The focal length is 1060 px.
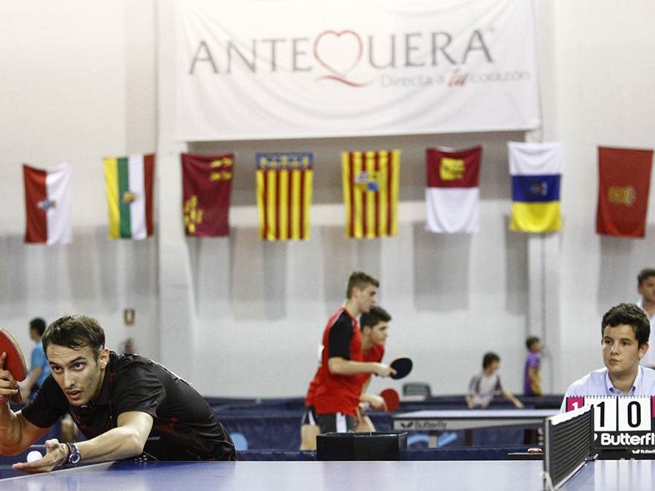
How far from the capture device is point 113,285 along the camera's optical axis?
50.7ft

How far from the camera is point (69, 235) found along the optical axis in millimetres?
14789

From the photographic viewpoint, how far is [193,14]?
14.6 m

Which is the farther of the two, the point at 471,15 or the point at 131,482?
the point at 471,15

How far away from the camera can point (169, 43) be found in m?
14.9

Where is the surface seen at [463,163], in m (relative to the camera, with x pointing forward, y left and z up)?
(14.17, -1.83, 1.10)

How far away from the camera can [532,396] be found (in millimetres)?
13680

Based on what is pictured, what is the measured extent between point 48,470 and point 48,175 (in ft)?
39.6

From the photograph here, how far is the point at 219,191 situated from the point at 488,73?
396 centimetres

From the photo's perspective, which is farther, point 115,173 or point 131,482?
point 115,173

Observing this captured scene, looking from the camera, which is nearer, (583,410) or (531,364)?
(583,410)

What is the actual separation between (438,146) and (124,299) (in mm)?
5054

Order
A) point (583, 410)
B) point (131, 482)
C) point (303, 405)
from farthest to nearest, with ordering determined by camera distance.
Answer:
point (303, 405) → point (583, 410) → point (131, 482)

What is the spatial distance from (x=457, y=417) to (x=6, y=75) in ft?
33.5

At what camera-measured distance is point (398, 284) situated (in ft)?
49.1

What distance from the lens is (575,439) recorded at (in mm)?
3505

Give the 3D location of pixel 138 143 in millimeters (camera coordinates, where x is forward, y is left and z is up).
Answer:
(15313, 2737, 1476)

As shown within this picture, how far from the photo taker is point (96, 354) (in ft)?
12.3

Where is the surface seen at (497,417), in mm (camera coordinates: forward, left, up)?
(8270, -1330, -1347)

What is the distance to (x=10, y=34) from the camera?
1580cm

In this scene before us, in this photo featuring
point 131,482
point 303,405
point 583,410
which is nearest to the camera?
point 131,482

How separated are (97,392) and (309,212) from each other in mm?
10844

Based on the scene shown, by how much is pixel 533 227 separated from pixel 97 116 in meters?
6.48
